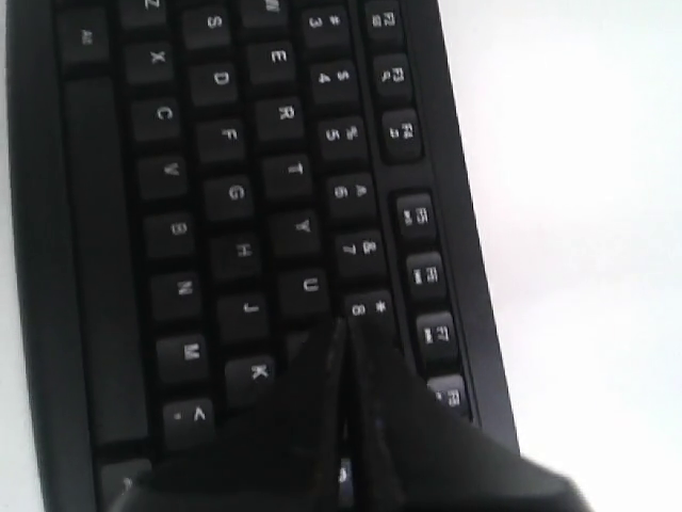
Along the camera's viewing axis, the surface at 317,198 is 0.165 m out.
The camera is separated from the keyboard at 214,192 by 0.161 m.
distance from the surface at 475,206 to the keyboard at 214,192 is roughly 0.089 m
The z-distance from the camera to the surface at 41,50 is 0.169 m.
